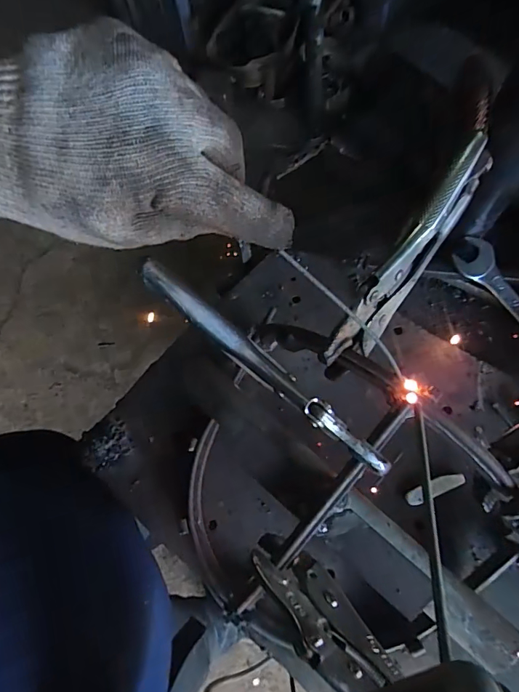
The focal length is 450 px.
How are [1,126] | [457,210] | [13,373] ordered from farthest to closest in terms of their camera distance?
[13,373] → [457,210] → [1,126]

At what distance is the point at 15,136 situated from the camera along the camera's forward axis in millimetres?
178

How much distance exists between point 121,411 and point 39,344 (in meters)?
1.064

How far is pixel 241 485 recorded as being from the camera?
0.367 metres

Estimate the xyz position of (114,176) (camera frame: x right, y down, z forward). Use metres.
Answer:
(-0.058, -0.068, 0.178)

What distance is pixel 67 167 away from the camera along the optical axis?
0.582ft

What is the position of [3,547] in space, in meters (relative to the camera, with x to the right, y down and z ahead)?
(-0.136, 0.107, 0.239)

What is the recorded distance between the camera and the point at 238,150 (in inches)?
8.22

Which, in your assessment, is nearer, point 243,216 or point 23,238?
point 243,216

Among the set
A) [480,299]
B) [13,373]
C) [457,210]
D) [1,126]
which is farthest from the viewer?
[13,373]

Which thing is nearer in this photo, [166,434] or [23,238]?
[166,434]

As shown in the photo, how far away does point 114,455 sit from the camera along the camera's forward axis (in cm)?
37.9

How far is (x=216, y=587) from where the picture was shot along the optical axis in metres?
0.324

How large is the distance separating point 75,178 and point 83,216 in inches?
0.69

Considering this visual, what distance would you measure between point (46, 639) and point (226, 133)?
0.262m

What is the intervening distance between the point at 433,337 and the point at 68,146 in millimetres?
330

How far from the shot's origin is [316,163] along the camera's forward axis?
564 millimetres

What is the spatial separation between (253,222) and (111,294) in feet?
3.884

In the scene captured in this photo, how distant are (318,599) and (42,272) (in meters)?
1.337

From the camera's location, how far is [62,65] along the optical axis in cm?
17.9

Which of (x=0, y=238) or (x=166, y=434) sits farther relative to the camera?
(x=0, y=238)

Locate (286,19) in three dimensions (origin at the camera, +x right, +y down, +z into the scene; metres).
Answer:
(0.084, -1.003, 1.380)

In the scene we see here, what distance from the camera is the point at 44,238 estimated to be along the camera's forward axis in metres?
1.369
